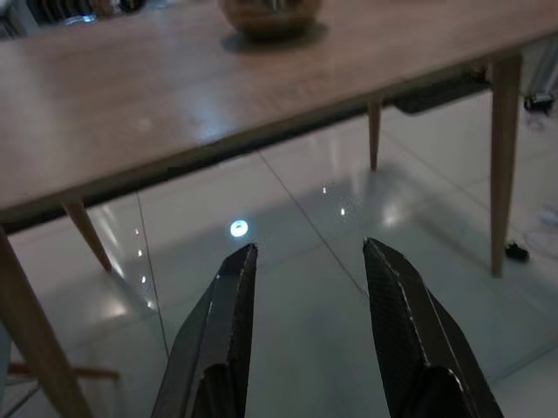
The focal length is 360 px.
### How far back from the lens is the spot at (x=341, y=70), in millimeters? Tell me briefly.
The spot at (x=341, y=70) sits 369 mm from the camera.

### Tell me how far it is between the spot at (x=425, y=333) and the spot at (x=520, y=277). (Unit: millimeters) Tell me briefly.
The spot at (x=425, y=333) and the spot at (x=520, y=277) sit about 1032 mm from each other.

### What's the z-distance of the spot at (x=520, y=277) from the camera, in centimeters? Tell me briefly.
The spot at (x=520, y=277) is at a depth of 90.9 cm.

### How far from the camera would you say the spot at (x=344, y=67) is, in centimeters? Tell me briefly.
The depth of the spot at (x=344, y=67) is 37.4 cm.

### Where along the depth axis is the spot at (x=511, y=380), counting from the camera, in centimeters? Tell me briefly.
From where the picture was taken, the spot at (x=511, y=380) is about 75.3 cm away.

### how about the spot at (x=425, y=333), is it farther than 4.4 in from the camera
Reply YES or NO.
NO.

